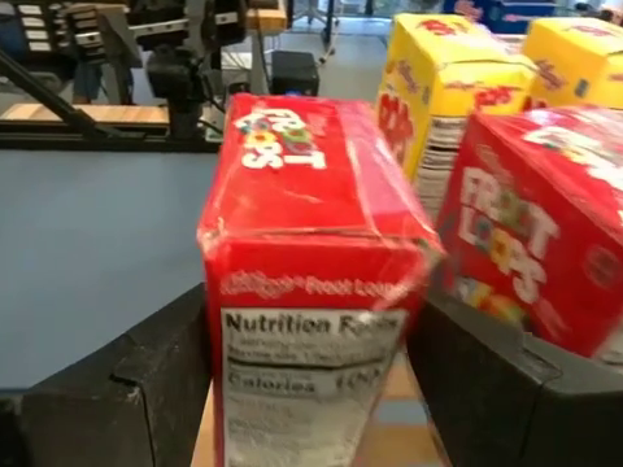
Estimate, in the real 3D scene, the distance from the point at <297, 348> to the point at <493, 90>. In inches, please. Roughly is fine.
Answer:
The real-world distance between the point at <297, 348> and the point at <493, 90> is approximately 6 in.
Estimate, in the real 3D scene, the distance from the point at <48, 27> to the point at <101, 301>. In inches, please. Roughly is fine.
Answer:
The real-world distance between the point at <48, 27> and the point at <101, 301> is approximately 63 in.
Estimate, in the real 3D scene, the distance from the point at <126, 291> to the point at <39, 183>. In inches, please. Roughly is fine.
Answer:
The real-world distance between the point at <126, 291> and the point at <39, 183> is approximately 11 in.
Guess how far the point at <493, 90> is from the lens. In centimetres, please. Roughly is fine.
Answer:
In this image, the depth of the point at <493, 90> is roughly 17 cm.
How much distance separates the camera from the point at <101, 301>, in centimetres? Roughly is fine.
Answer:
Measured from the camera, the point at <101, 301> is 42 cm away.
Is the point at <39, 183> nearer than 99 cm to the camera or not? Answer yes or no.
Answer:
Yes.
